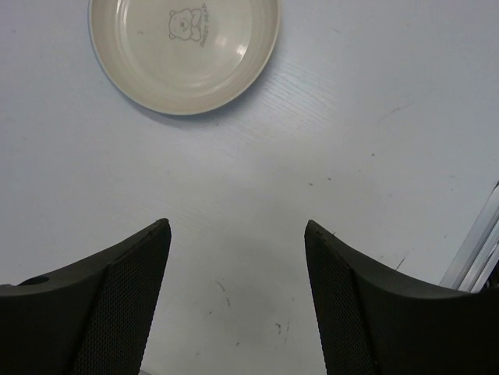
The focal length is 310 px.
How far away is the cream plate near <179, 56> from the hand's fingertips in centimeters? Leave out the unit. 26.8
